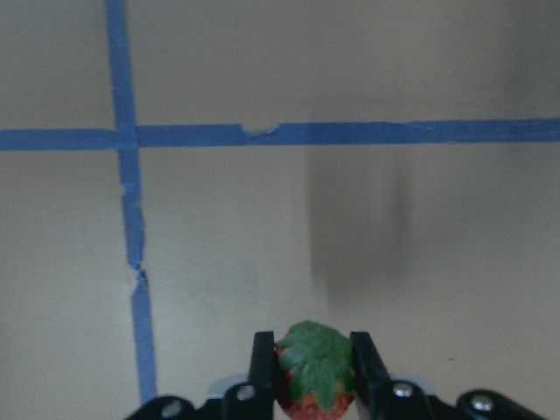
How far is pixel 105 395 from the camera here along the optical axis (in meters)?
0.212

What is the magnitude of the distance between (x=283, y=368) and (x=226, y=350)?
0.259ft

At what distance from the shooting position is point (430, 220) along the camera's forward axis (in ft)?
0.616

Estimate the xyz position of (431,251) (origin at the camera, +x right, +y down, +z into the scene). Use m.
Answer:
(0.070, 0.019, 0.190)

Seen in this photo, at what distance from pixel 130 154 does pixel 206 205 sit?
0.138ft

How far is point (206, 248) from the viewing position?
19.6 centimetres

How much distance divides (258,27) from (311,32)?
0.077ft

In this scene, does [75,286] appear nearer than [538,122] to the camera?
No

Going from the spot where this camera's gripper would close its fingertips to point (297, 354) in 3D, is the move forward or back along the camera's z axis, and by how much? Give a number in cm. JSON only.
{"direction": "back", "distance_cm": 2.7}

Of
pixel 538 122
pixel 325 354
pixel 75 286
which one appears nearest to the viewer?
pixel 325 354

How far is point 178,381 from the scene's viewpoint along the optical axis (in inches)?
8.22

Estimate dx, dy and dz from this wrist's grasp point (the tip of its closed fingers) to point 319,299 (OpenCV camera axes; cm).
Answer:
(0.7, -1.5, 3.7)

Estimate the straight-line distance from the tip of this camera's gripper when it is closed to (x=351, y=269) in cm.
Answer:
5.0

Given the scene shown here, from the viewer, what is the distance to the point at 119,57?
183mm

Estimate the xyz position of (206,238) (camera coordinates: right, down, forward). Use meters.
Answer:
(-0.036, 0.013, 0.195)

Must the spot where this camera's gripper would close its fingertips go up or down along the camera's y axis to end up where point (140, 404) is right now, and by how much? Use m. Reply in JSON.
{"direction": "down", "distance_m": 0.044}

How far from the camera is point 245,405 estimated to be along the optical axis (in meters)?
0.108

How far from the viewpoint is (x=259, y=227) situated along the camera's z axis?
193 millimetres

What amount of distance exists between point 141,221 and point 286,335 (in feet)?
0.308

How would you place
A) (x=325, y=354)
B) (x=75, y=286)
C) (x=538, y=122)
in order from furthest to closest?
(x=75, y=286) > (x=538, y=122) > (x=325, y=354)

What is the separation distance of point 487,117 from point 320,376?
0.132 m

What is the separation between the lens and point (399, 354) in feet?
0.656

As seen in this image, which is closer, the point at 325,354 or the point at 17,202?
the point at 325,354

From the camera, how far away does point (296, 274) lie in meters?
0.196

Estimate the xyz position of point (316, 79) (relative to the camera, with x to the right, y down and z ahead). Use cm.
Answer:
(1.6, -5.8, 18.0)

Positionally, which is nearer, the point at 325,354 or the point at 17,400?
the point at 325,354

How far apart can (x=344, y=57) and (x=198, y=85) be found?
6.6 cm
